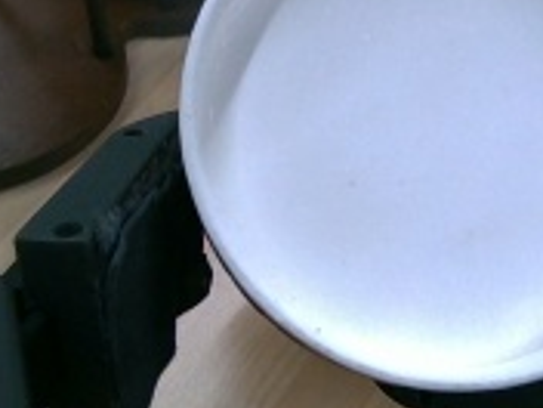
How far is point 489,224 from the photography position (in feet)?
0.28

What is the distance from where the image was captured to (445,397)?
0.13 m

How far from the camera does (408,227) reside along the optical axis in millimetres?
87

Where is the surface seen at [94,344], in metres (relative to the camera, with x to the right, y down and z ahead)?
(-0.019, 0.015, 0.077)

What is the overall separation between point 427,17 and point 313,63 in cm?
1.7

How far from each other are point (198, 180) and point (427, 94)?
3.3 cm

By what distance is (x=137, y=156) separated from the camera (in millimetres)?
89

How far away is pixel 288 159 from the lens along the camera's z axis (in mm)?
90

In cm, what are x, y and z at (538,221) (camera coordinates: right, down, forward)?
(3.5, 0.2, 8.5)

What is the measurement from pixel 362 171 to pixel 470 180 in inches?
0.57

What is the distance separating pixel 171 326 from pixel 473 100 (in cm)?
5.1

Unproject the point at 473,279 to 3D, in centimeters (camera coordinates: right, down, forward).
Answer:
(2.6, 1.0, 8.5)

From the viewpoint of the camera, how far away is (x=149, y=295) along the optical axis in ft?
0.29

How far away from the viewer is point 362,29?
9.0 cm

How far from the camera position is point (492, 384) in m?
0.07

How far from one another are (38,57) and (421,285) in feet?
0.72

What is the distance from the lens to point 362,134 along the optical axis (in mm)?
90
